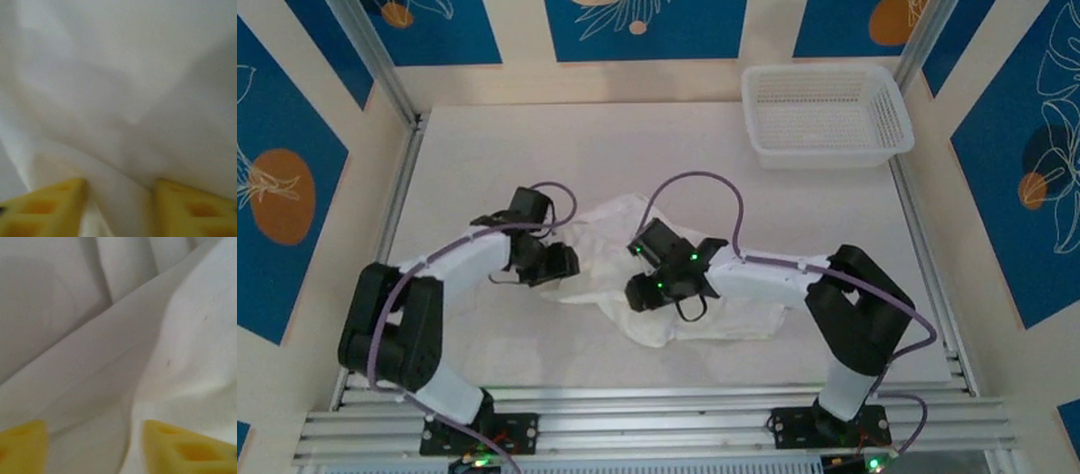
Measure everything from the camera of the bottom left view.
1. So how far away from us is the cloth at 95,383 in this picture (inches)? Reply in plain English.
Roughly 4.2 inches from the viewpoint.
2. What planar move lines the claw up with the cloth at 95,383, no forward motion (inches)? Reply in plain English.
I'd say 0.0 inches to the right and 0.4 inches up.
